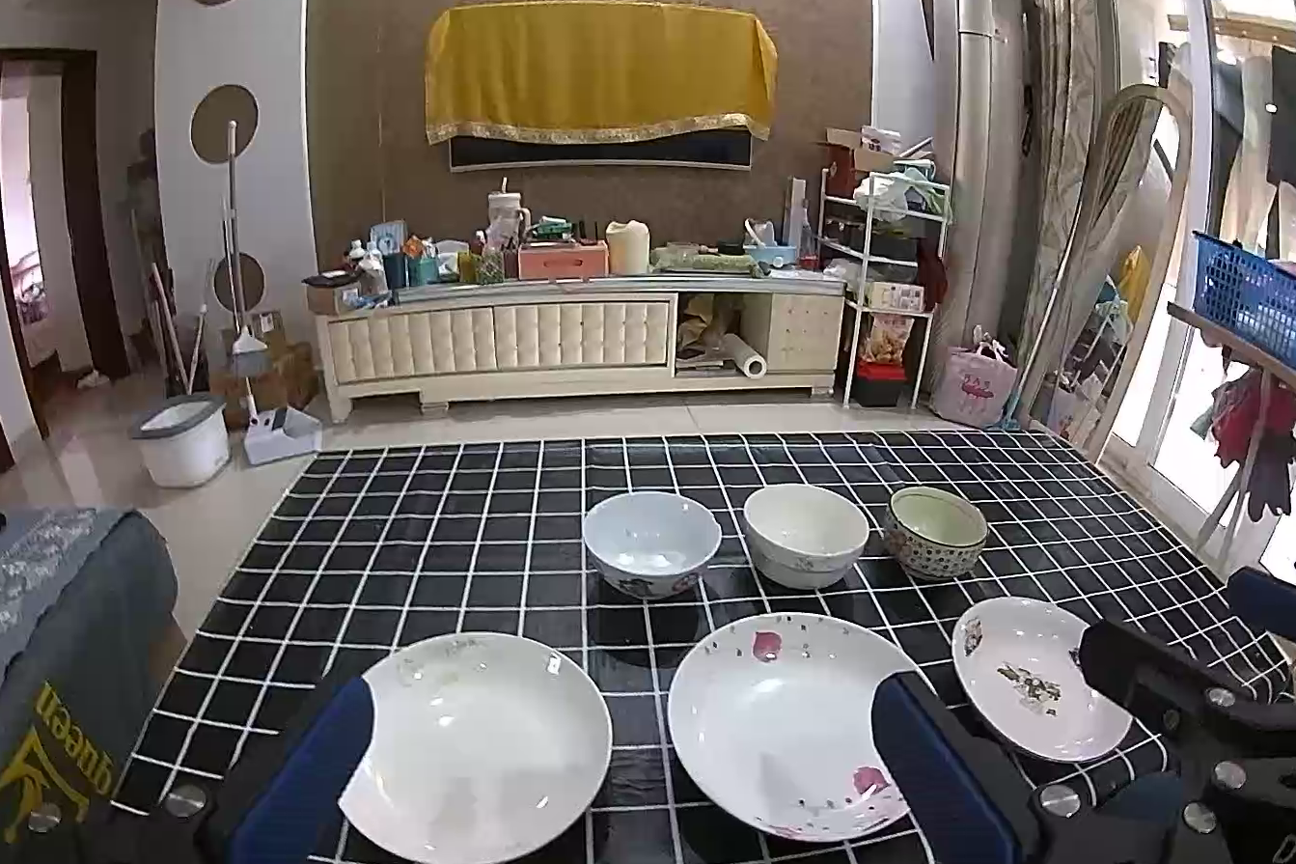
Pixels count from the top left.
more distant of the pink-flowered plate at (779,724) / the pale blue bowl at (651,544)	the pale blue bowl
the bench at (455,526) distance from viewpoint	56 centimeters
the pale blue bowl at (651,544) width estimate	11 centimeters
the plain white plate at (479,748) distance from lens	34 centimeters
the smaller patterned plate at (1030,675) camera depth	38 centimeters
